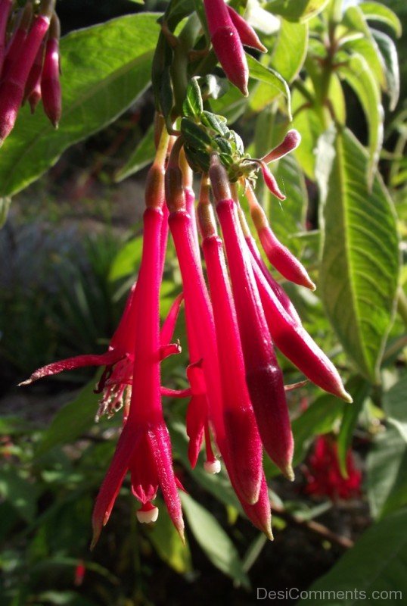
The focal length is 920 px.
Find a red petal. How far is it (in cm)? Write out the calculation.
Pixel: (75, 364)
Opposite edges: (19, 383), (122, 355)
Apparent span = √((122 - 19)² + (383 - 355)²) = 107 px
Real span ≈ 1.8 cm
Distance = focal length × real span / apparent span = 920 × 1.8 / 107 = 15.5 cm
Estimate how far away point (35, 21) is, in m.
0.173
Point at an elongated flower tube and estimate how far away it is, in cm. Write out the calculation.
Pixel: (147, 394)
Opposite edges: (141, 518), (156, 167)
Apparent span = √((156 - 141)² + (518 - 167)²) = 351 px
Real span ≈ 5.8 cm
Distance = focal length × real span / apparent span = 920 × 5.8 / 351 = 15.2 cm
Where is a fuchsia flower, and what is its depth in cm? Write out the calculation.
Pixel: (205, 339)
Opposite edges: (175, 145), (265, 533)
Apparent span = √((265 - 175)² + (533 - 145)²) = 398 px
Real span ≈ 6.5 cm
Distance = focal length × real span / apparent span = 920 × 6.5 / 398 = 15.0 cm
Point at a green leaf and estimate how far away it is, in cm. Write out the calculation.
Pixel: (357, 251)
Opposite edges: (343, 131), (371, 379)
Apparent span = √((371 - 343)² + (379 - 131)²) = 250 px
Real span ≈ 6.1 cm
Distance = focal length × real span / apparent span = 920 × 6.1 / 250 = 22.4 cm
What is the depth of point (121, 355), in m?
0.163
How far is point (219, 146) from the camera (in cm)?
14.3
